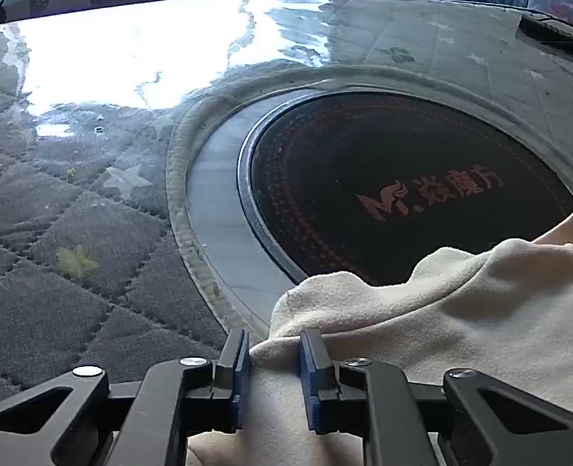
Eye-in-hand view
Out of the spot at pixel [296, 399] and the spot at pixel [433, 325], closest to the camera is the spot at pixel [296, 399].
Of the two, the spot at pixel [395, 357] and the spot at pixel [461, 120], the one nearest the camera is the spot at pixel [395, 357].
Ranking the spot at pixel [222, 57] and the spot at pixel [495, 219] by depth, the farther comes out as the spot at pixel [222, 57].
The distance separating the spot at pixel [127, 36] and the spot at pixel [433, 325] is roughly 35.4 cm.
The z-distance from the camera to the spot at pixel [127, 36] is 38.8 cm.
